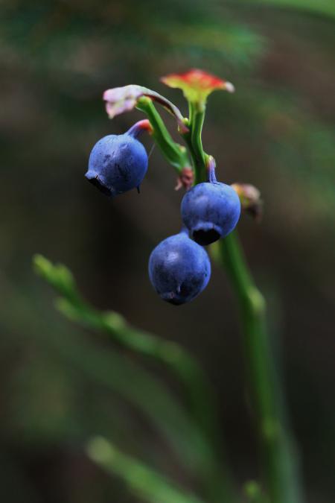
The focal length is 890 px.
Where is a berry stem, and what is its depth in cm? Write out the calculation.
Pixel: (196, 141)
Edge pixels: (193, 103), (199, 182)
Size in pixels = sqrt((199 - 193)**2 + (182 - 103)**2) = 79 px
Actual size ~ 1.0 cm
Depth = focal length * actual size / size in pixels = 890 * 1.0 / 79 = 11.3 cm
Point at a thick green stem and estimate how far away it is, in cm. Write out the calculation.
Pixel: (164, 136)
Edge pixels: (141, 97), (183, 168)
Size in pixels = sqrt((183 - 141)**2 + (168 - 97)**2) = 82 px
Actual size ~ 1.1 cm
Depth = focal length * actual size / size in pixels = 890 * 1.1 / 82 = 11.9 cm
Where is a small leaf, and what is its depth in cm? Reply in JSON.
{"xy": [132, 98], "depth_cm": 10.3}
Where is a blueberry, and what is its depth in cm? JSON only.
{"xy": [210, 210], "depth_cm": 10.5}
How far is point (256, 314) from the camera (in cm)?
14.7
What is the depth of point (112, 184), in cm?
11.2
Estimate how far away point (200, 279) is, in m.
0.11
